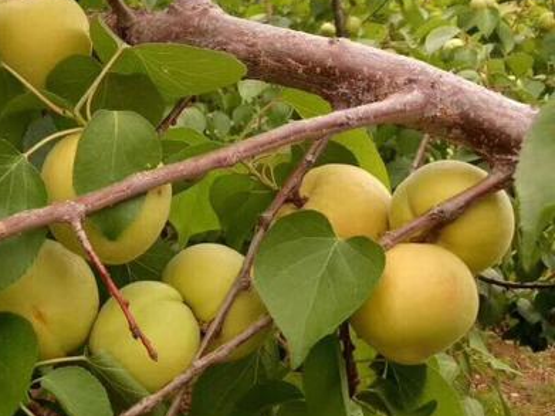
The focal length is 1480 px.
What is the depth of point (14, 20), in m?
0.490
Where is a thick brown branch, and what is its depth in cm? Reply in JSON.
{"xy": [347, 74], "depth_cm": 52.2}
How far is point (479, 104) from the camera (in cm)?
50.1
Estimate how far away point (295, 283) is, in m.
0.465
